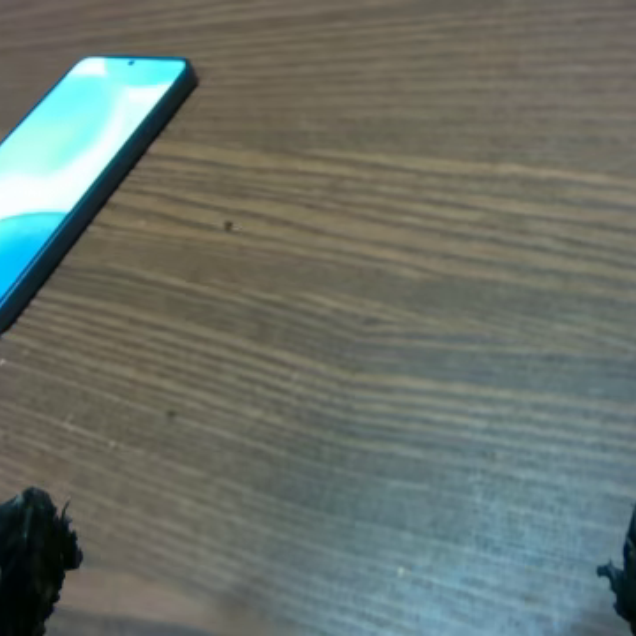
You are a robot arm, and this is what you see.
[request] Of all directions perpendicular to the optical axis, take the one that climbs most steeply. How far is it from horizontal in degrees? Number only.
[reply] 37
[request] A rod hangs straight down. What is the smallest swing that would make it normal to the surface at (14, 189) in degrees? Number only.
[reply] 1
